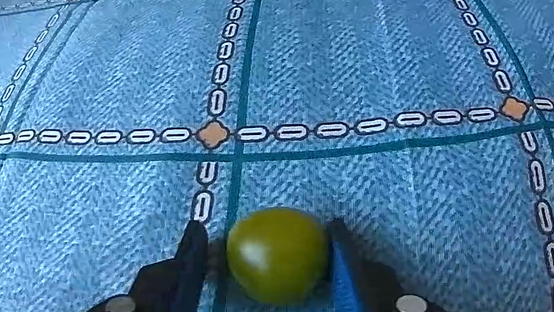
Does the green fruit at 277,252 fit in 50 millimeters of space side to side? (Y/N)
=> Y
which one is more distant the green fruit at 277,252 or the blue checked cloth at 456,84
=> blue checked cloth
